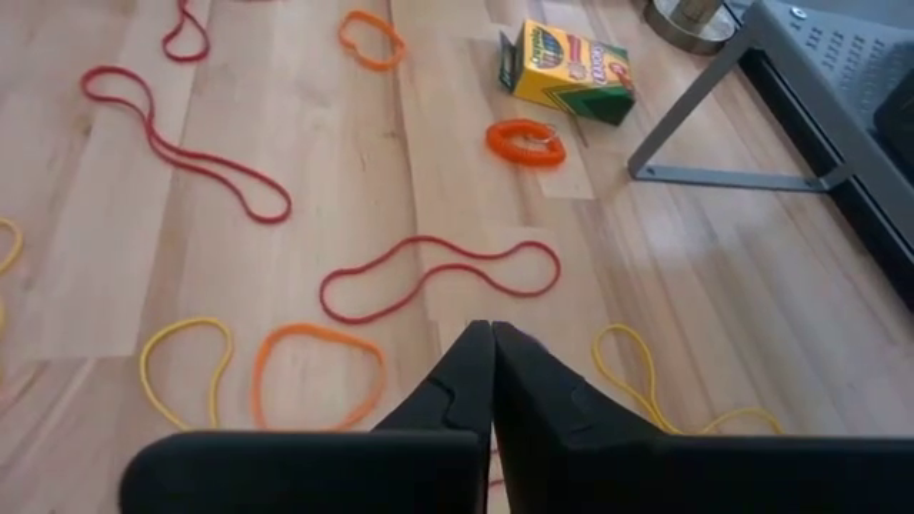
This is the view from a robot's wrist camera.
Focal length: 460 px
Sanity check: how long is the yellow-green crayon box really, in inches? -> 4.5 inches.
